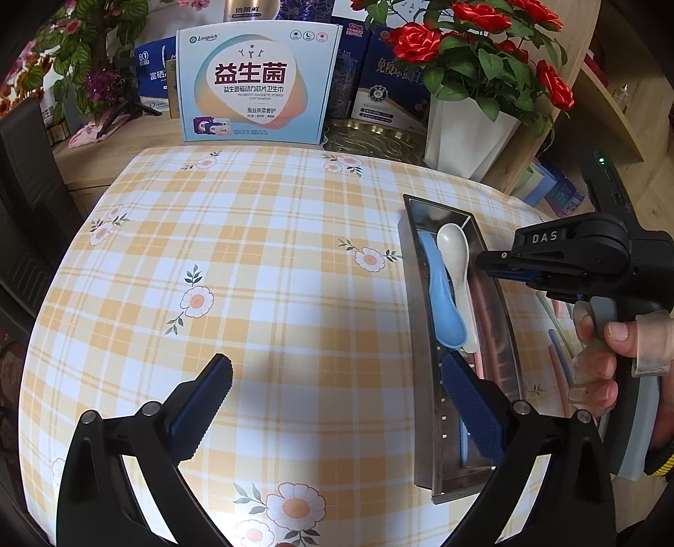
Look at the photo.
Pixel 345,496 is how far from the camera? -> approximately 0.132 m
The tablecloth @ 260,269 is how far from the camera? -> approximately 0.226 m
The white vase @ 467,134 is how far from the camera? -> approximately 0.330 m
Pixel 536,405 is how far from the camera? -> approximately 0.191 m
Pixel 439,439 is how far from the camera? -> approximately 0.133 m
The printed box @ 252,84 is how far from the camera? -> approximately 0.321 m
